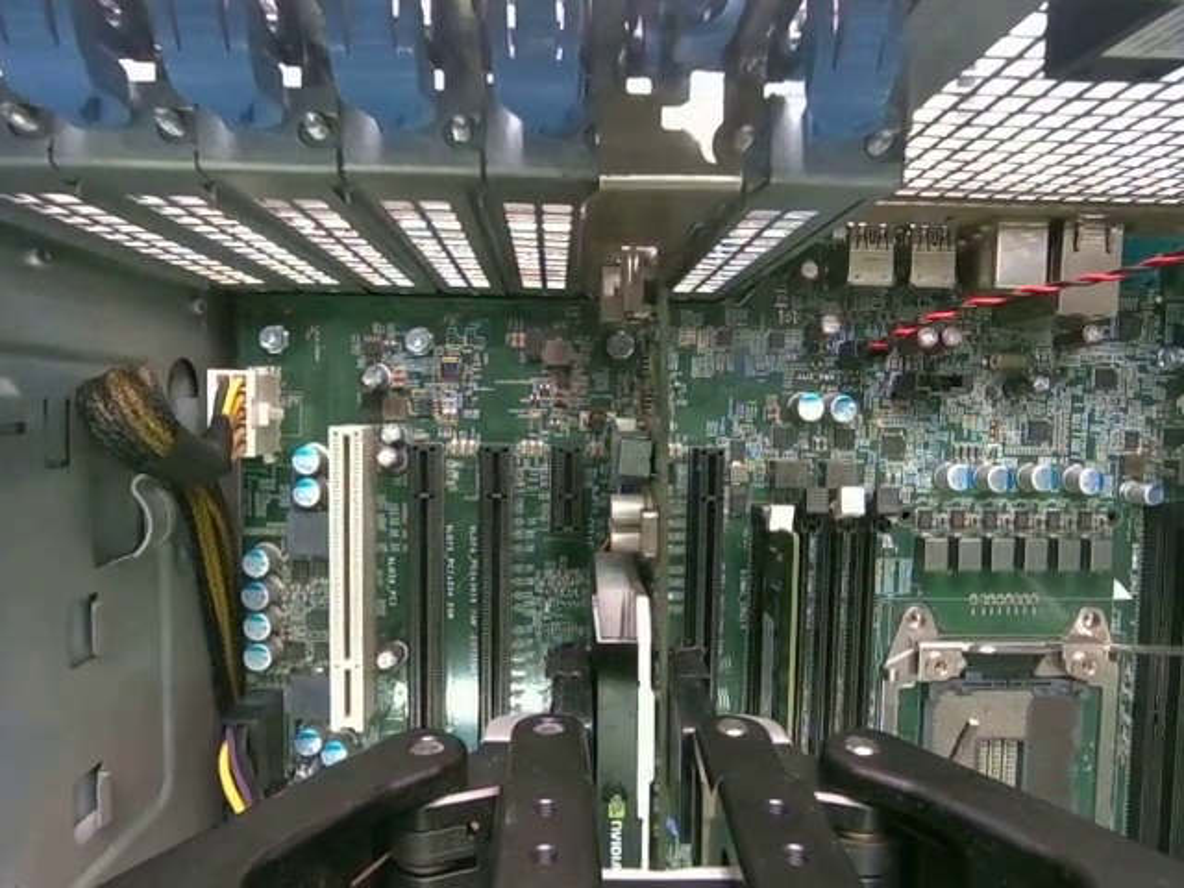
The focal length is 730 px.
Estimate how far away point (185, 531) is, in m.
0.193
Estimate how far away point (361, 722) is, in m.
0.201
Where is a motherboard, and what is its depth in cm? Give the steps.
Pixel: (890, 537)
Edge pixels: (242, 591), (1144, 523)
Apparent span = sqrt((1144 - 242)^2 + (591 - 523)^2) = 905 px
Real span ≈ 27.2 cm
Depth = focal length * real span / apparent span = 730 * 27.2 / 905 = 21.9 cm
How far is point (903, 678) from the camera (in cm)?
22.1
